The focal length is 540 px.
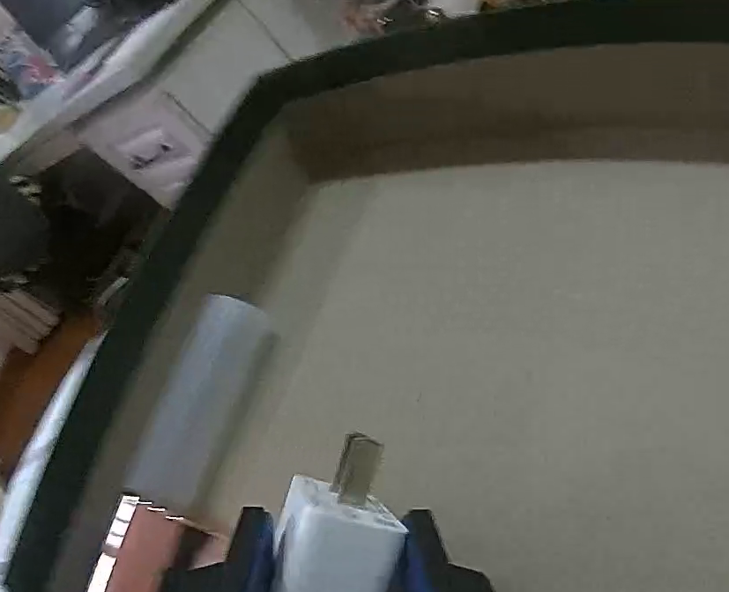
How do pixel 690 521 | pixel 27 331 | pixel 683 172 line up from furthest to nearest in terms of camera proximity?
1. pixel 27 331
2. pixel 683 172
3. pixel 690 521

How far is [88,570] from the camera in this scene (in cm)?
15.5

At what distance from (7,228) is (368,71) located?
1.133 m

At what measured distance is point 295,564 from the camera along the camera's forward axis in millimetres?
96

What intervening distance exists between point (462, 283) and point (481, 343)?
2.4cm

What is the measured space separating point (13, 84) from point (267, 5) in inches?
57.63

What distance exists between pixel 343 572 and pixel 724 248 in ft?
0.442

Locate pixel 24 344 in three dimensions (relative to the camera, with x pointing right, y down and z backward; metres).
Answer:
(-1.465, 0.159, -2.017)

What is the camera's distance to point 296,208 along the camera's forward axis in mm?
242

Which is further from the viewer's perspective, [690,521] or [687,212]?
[687,212]

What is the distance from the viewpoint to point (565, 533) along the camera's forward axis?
0.376ft

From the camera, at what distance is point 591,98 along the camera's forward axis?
0.550 feet

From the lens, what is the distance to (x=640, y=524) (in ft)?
0.351

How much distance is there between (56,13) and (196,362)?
1.439 m

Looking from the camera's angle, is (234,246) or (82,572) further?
(234,246)

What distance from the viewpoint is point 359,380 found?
0.173 m

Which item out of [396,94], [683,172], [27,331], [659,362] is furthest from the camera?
[27,331]

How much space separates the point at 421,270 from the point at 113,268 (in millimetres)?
1428

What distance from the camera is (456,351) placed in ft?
0.526

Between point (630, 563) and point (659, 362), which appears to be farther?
point (659, 362)

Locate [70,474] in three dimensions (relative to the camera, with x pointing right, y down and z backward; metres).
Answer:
(-0.101, 0.058, -0.160)

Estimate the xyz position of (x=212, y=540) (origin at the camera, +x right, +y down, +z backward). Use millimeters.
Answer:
(-41, 64, -130)

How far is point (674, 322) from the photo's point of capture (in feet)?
0.427
